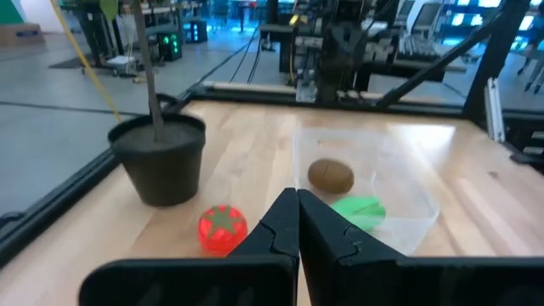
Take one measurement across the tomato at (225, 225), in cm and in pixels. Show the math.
Real size ≈ 5.3 cm
Edge pixels: (200, 244), (241, 213)
Size in the image = √((241 - 200)² + (244 - 213)²) = 51 px
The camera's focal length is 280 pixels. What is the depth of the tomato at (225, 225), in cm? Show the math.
Depth = focal length × real size / size in the image = 280 × 5.3 / 51 = 29.1 cm
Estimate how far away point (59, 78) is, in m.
3.73
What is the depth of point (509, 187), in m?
0.44
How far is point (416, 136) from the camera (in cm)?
59.5
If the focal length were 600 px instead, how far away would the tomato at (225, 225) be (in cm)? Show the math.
Depth = focal length × real size / size in the image = 600 × 5.3 / 51 = 62.4 cm
